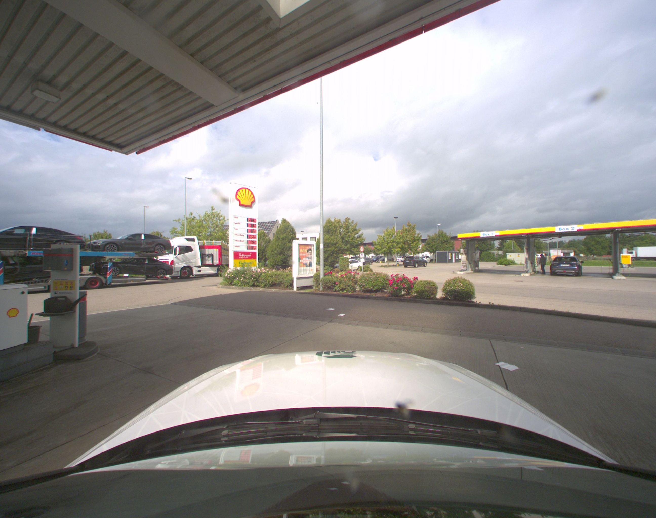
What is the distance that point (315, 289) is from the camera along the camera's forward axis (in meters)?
13.0

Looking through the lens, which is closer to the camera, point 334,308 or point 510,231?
point 334,308

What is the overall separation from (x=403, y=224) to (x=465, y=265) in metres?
19.5

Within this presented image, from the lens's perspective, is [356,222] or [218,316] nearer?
[218,316]

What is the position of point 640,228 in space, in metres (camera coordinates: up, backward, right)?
(2.11, -17.73, 22.24)

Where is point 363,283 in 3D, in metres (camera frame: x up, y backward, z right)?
(-1.09, -10.39, 1.32)

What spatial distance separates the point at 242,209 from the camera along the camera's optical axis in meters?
17.6

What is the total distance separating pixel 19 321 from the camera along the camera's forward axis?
3372 mm

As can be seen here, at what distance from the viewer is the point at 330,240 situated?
87.2 feet

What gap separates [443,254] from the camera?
1938 inches

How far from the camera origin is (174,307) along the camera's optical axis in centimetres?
888

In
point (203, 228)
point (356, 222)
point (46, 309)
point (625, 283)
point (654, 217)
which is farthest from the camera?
point (203, 228)

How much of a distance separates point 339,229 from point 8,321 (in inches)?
1119

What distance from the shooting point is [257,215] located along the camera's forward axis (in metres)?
18.4

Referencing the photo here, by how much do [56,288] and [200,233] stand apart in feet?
248

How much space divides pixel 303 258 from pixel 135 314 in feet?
24.9

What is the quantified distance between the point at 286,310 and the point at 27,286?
5190 millimetres

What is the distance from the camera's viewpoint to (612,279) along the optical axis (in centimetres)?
1565

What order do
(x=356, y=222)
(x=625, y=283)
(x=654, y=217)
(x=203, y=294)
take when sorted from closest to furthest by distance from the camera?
1. (x=203, y=294)
2. (x=625, y=283)
3. (x=654, y=217)
4. (x=356, y=222)

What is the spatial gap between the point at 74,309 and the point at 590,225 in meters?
25.6

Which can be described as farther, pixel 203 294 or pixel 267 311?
pixel 203 294

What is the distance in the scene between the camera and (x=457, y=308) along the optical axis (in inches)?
292

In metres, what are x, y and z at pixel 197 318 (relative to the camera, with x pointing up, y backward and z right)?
(-1.71, -7.01, -3.85)
